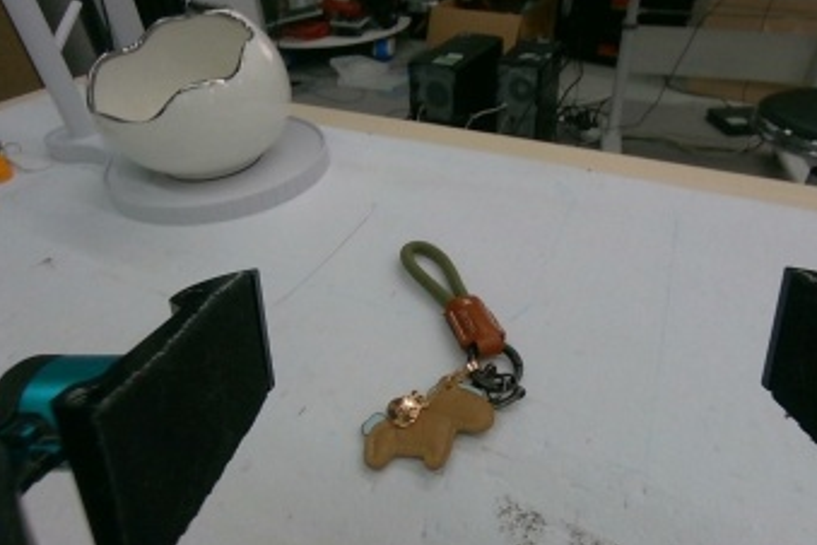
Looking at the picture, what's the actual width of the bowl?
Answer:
Approx. 12.8cm.
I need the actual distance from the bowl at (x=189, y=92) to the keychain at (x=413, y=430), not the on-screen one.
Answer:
Approx. 25.2cm.
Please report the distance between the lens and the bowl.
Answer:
Approx. 32.4cm.
